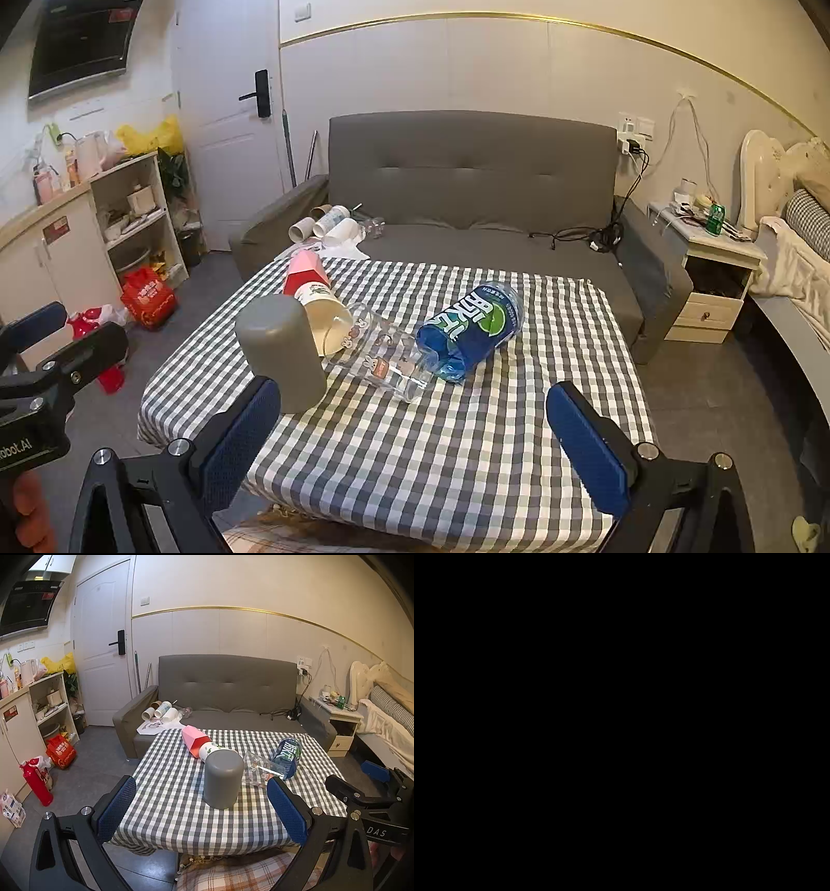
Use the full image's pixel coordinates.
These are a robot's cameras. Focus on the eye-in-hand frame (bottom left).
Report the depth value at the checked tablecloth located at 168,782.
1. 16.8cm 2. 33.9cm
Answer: 2
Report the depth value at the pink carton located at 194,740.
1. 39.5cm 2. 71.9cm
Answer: 1
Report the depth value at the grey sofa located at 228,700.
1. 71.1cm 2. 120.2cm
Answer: 2
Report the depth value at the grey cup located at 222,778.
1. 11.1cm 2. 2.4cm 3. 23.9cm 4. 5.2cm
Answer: 3
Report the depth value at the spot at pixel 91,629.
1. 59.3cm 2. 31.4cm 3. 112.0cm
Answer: 3
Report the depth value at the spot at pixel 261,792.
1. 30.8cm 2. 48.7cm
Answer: 1
